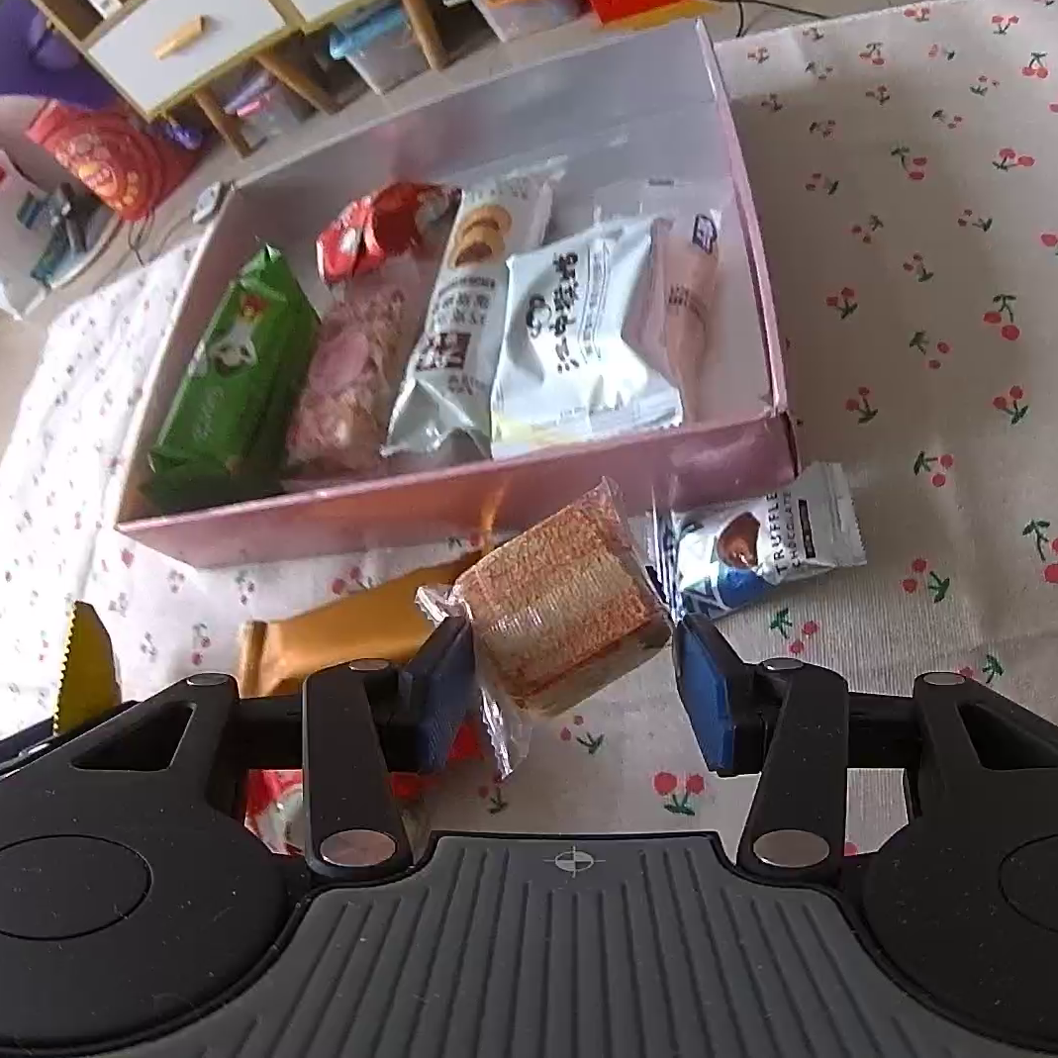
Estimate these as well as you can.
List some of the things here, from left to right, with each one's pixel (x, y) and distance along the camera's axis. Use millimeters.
1. green snack packet: [221, 439], 245 mm
2. clear plastic storage bin: [265, 110], 1145 mm
3. pink wrapped snack: [339, 422], 250 mm
4. clear plastic storage bin: [381, 44], 1040 mm
5. red snack packet: [398, 219], 296 mm
6. white snack packet: [445, 390], 235 mm
7. white snack packet: [584, 352], 213 mm
8. pink cardboard box: [654, 103], 302 mm
9. pink wrapped snack: [691, 260], 240 mm
10. blue white snack packet: [714, 562], 195 mm

